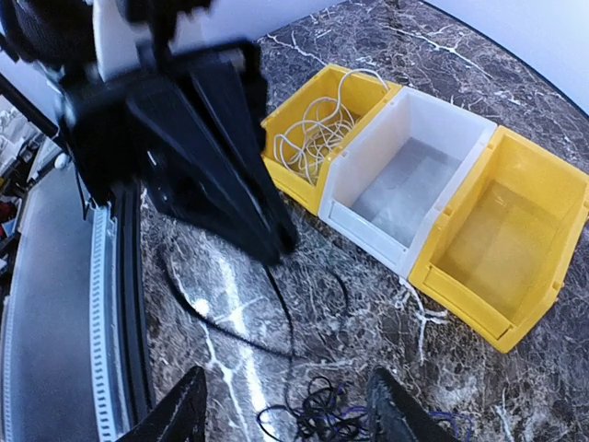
Camera-to-spot at pixel x=259, y=268 range? Give it in inches. Digits only. -> 14.8
Could you estimate how far the spot at pixel x=206, y=299 is from the camera? Give it in inches. Digits only. -> 14.9
The spot at pixel x=342, y=257 closer than the spot at pixel x=375, y=325? (Y/N) -> N
